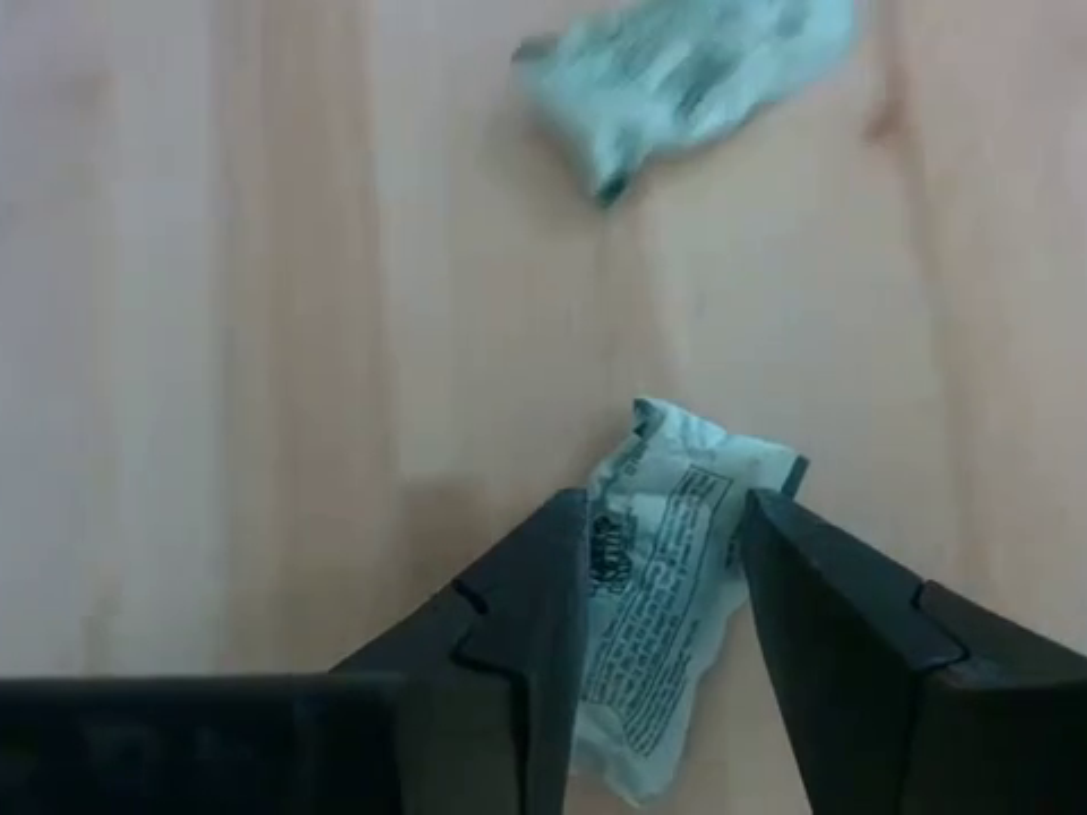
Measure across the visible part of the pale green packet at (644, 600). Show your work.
Physical size ≈ 5.0 cm
Edges: (573, 767), (719, 425)
Size in the image = √((719 - 573)² + (767 - 425)²) = 372 px
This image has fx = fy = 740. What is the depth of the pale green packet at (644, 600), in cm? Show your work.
Depth = focal length · physical size / size in the image = 740 · 5.0 / 372 = 9.9 cm
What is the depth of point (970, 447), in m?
0.108
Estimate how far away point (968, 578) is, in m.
0.105
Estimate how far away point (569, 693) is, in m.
0.085
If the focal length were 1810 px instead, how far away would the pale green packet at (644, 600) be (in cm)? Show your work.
Depth = focal length · physical size / size in the image = 1810 · 5.0 / 372 = 24.3 cm
